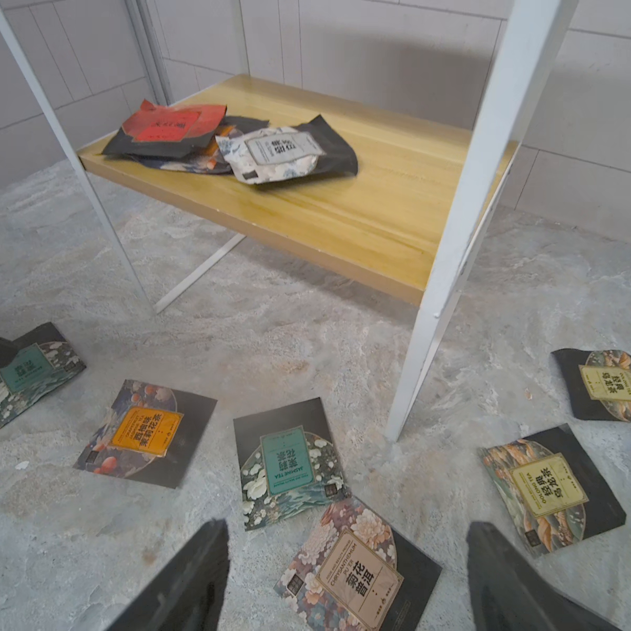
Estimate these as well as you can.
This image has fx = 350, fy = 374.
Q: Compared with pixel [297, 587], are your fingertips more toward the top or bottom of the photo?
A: Top.
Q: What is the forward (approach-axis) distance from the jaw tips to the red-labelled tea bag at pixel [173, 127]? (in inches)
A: 10.0 inches.
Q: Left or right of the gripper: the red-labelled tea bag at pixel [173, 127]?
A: Left.
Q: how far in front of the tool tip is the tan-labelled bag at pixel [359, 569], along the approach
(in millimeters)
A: 91 millimeters.
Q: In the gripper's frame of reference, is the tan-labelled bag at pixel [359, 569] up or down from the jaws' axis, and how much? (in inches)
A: 6.3 inches down.
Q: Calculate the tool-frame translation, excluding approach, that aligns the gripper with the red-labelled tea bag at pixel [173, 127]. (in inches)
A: 5.5 inches left and 3.9 inches up.
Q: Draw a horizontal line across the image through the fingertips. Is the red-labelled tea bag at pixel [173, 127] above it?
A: Yes.
